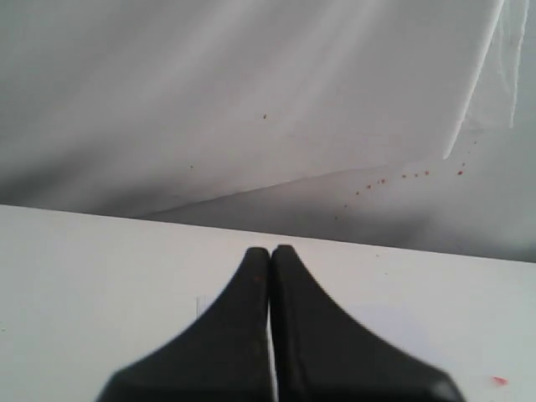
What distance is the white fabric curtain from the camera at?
70.0 centimeters
